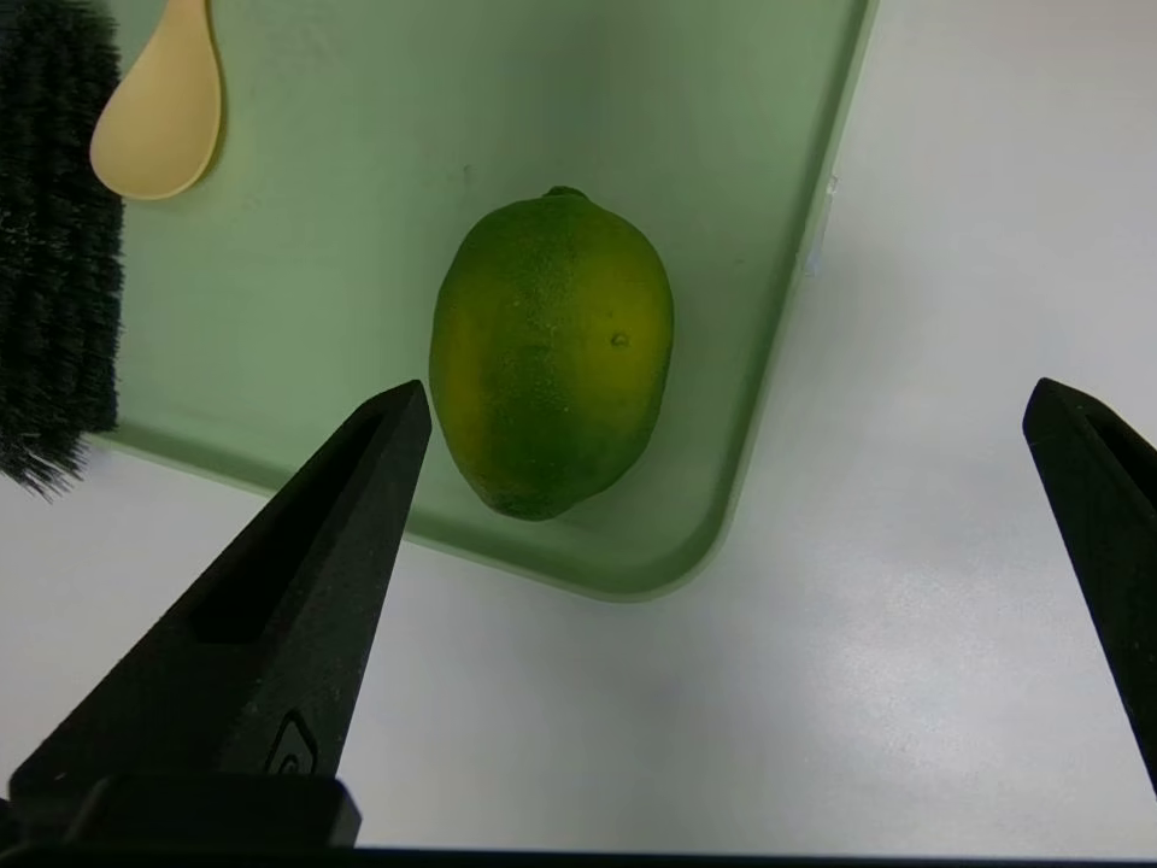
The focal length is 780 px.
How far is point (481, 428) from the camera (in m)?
0.186
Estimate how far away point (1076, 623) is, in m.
0.233
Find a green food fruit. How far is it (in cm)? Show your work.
Position in the image: (551, 333)
Edge pixels: (519, 518), (578, 192)
Apparent size = sqrt((578 - 519)**2 + (518 - 192)**2) = 331 px
True size ~ 8.3 cm
Distance = focal length * true size / apparent size = 780 * 8.3 / 331 = 19.6 cm
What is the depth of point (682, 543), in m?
0.243
